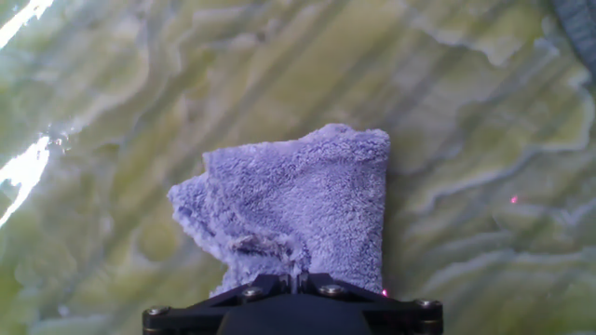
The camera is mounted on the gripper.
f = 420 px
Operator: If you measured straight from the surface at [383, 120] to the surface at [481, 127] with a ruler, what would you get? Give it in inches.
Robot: 2.6
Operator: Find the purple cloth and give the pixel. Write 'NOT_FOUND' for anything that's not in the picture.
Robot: [297, 209]
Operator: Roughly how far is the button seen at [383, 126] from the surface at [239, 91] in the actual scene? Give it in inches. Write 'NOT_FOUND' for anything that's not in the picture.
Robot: NOT_FOUND
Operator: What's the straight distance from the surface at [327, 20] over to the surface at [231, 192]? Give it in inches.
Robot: 5.4
